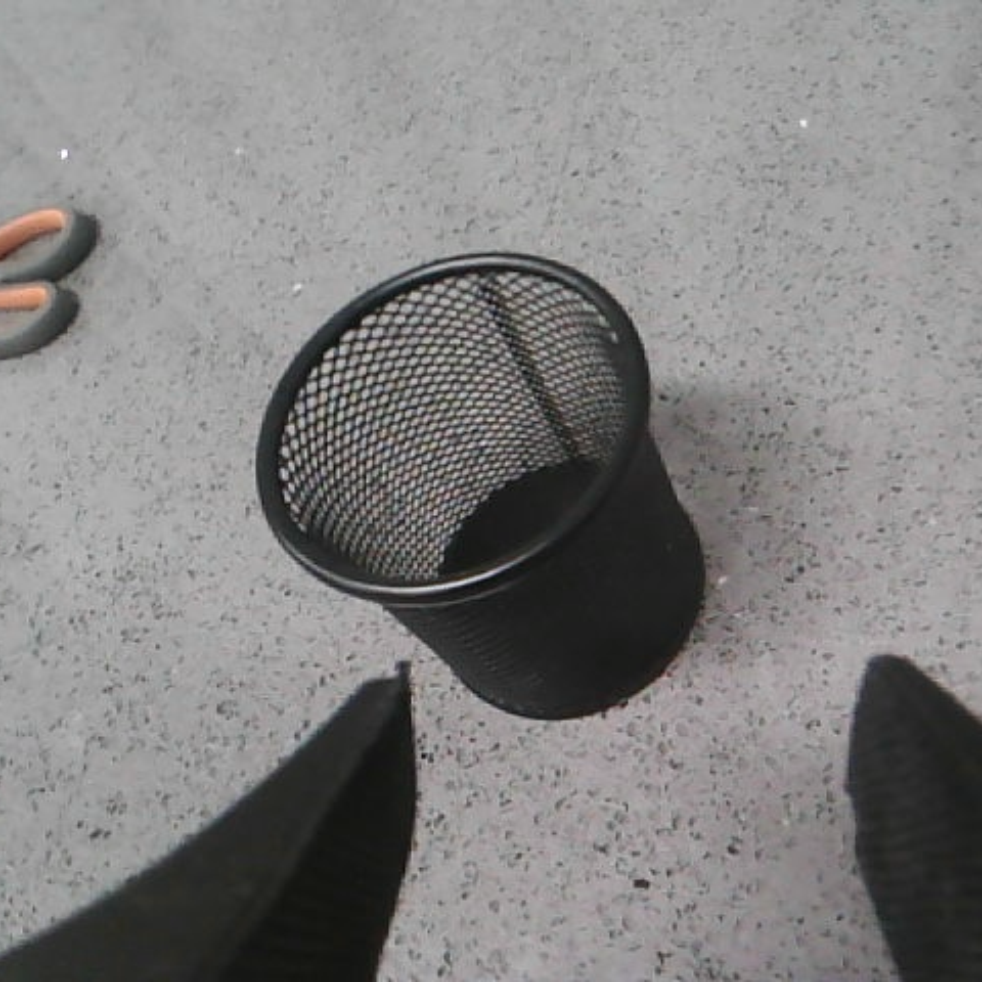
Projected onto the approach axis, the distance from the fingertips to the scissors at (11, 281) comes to 32.8 cm.
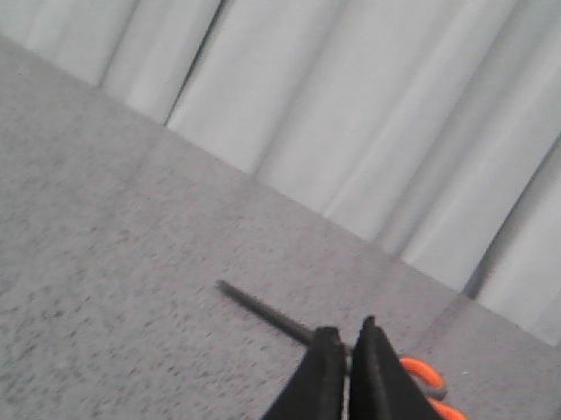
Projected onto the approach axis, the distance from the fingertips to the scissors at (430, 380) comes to 24.7 cm.
